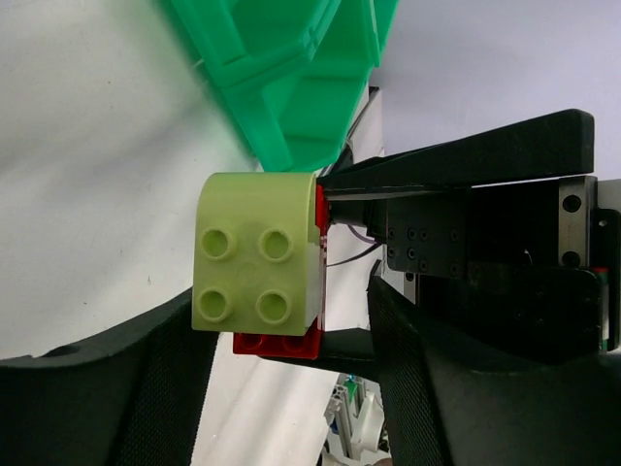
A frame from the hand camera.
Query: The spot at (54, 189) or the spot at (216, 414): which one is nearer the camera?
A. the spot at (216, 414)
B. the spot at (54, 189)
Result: B
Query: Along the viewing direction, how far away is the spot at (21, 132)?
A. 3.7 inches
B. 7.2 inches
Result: B
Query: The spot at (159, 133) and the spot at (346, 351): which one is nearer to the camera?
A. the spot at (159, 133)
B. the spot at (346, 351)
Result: B
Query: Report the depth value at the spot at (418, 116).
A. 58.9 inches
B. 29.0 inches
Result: B
